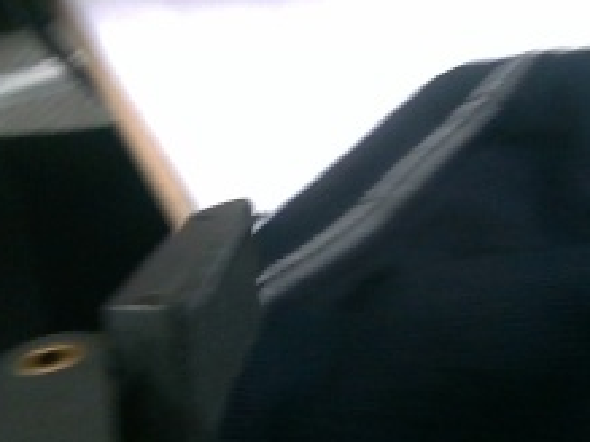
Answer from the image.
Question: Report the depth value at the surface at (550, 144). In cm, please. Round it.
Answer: 16 centimetres.

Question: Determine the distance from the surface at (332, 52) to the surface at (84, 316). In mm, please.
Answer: 169 millimetres.

